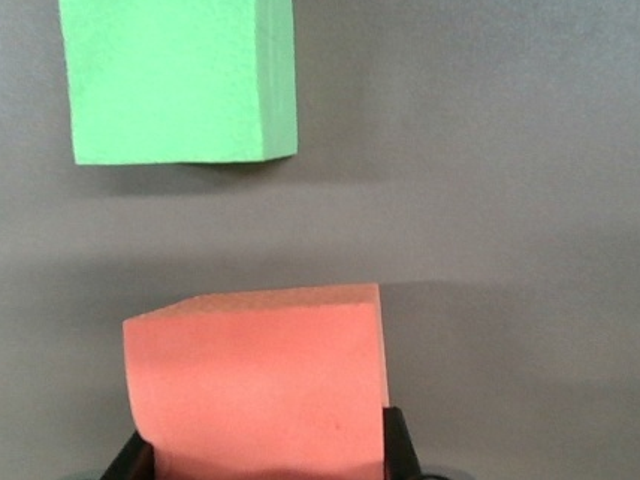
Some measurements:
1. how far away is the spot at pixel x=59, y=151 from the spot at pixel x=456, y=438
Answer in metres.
0.193
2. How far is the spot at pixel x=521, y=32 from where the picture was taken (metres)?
0.197
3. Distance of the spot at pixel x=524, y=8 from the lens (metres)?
0.195
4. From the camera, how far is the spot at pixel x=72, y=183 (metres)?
0.229
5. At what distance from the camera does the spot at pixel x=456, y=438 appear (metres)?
0.228
